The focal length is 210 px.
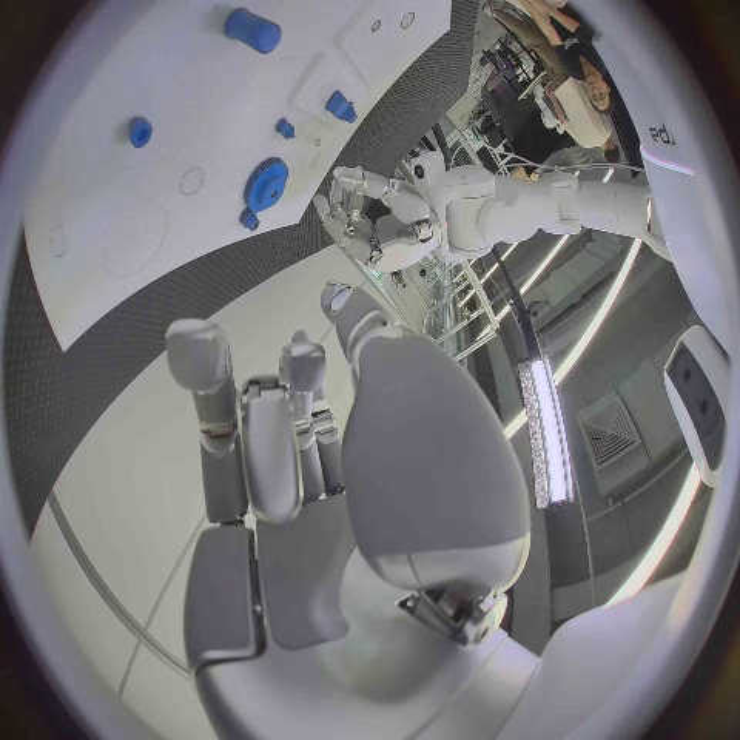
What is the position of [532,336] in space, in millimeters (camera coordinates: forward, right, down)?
(575, 579, -91)

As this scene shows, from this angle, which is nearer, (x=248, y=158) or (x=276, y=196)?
(x=248, y=158)

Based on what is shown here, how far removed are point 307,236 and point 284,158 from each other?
0.296 metres

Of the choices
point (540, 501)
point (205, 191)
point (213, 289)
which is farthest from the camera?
point (540, 501)

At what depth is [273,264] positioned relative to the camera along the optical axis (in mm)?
437

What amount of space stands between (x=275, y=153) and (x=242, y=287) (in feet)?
0.854

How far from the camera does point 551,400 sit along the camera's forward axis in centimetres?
48.1

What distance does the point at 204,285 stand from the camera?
25.9cm

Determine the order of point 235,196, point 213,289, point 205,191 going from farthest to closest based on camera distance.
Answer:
1. point 213,289
2. point 235,196
3. point 205,191

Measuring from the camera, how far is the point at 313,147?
0.223 m

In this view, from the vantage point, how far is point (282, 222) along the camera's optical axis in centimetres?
32.8

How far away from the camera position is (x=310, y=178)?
11.07 inches

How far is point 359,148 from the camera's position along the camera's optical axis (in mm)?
319

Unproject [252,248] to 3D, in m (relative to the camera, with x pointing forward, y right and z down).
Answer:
(0.311, -0.194, -0.169)

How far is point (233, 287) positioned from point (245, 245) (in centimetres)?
9.0

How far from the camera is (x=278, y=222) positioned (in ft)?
1.032

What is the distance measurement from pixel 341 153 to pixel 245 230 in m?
0.198

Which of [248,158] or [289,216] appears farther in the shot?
[289,216]

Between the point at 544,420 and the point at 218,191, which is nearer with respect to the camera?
the point at 218,191

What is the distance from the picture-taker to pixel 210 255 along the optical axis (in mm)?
226

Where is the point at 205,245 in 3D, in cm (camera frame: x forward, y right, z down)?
(19.8, -19.5, -12.3)

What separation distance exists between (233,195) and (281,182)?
0.061m
